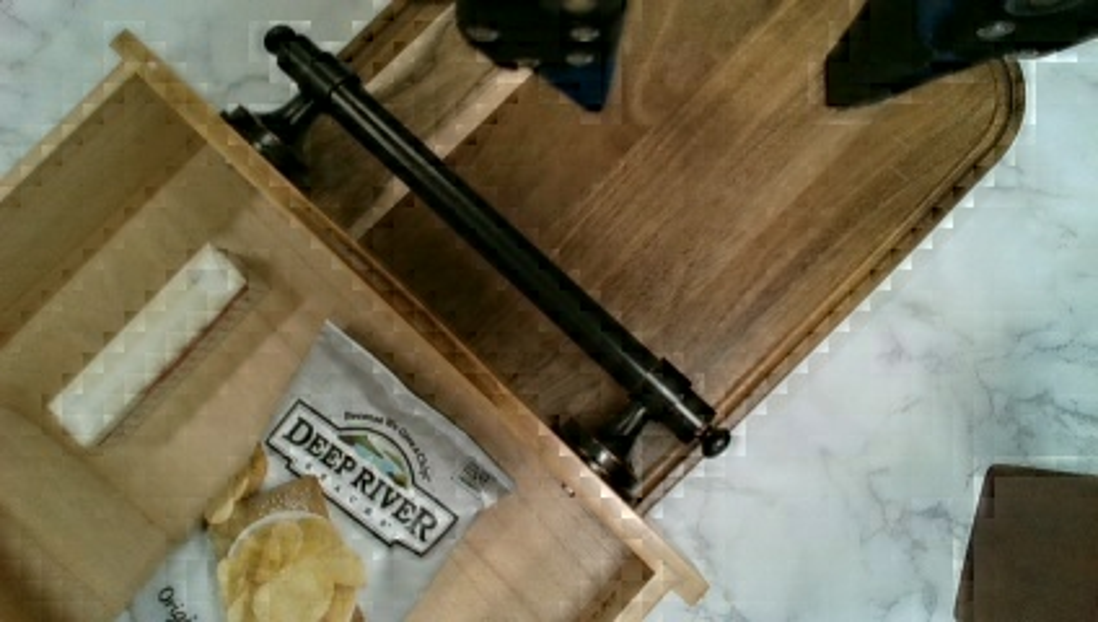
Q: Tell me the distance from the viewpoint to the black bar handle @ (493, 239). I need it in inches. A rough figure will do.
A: 15 inches
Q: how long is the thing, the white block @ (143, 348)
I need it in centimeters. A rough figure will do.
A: 11 centimeters
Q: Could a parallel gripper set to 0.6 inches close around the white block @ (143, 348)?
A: no
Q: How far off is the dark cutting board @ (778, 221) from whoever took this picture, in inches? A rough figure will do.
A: 18 inches
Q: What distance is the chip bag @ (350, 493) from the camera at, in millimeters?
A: 390 millimeters
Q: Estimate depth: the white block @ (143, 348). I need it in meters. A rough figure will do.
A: 0.40 meters
